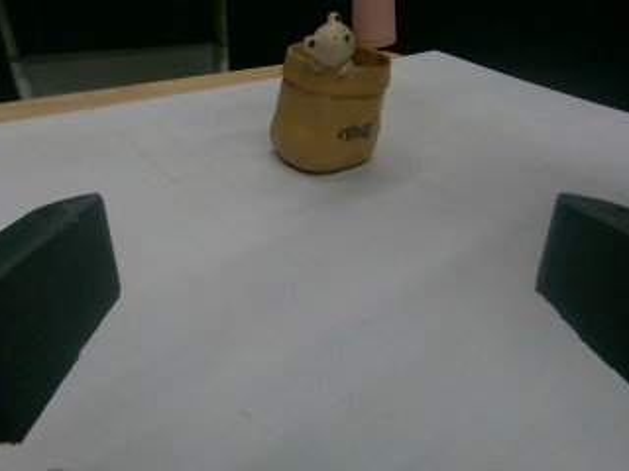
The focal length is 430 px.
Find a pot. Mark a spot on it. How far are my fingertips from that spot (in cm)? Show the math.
Where the fingertips would meet: pixel (326, 217), depth ~ 10.8 cm
Pot: pixel (329, 108), depth ~ 28.9 cm
Forward = object depth - fingertip depth = 28.9 - 10.8 = 18.1 cm
Right of the fingertips ~ 1.0 cm
Down from the fingertips ~ -8.2 cm
Total distance = sqrt(forward**2 + right**2 + down**2) = sqrt(18.1**2 + 1.0**2 + (-8.2)**2) = 19.9 cm
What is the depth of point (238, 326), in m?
0.195
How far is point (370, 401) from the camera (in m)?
0.171
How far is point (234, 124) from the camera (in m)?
0.378
